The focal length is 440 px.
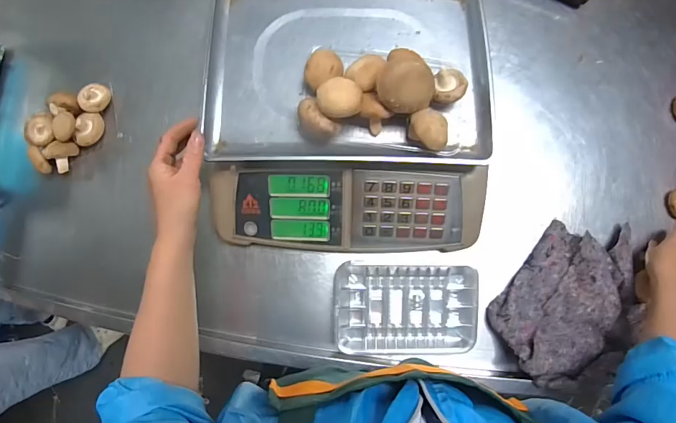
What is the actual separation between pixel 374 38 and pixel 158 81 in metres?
0.350

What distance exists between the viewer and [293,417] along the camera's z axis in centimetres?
27.7

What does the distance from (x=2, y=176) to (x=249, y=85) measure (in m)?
0.529

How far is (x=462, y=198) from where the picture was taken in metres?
0.527

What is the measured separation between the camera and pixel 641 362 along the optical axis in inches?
15.14

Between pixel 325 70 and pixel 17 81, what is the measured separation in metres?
0.675

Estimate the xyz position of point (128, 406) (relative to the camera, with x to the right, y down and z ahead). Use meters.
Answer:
(-0.185, 0.171, 0.332)

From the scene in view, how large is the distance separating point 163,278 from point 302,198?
0.201 m

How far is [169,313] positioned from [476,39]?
0.462 metres

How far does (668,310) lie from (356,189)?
0.429m

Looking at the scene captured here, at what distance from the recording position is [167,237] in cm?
40.9

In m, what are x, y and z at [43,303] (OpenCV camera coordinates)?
(-0.458, 0.137, 0.567)

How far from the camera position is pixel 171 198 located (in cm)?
41.0

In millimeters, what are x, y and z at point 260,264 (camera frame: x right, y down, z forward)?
(-104, 72, 589)

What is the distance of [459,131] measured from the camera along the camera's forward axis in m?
0.484

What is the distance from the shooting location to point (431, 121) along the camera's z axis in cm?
44.7

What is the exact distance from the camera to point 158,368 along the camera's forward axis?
38.2 centimetres

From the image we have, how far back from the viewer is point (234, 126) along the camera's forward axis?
1.635 ft
